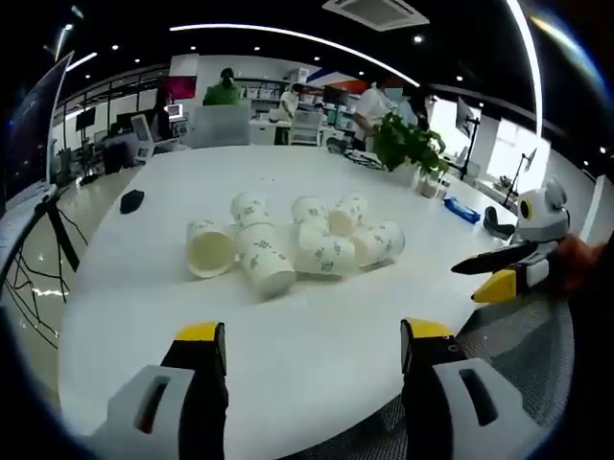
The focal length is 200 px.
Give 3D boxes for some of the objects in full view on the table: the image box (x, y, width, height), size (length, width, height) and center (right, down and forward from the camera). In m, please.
- white paper cup: [235, 223, 61, 74]; [0.090, 0.051, 0.068]; [-0.059, 0.048, 0.265] m

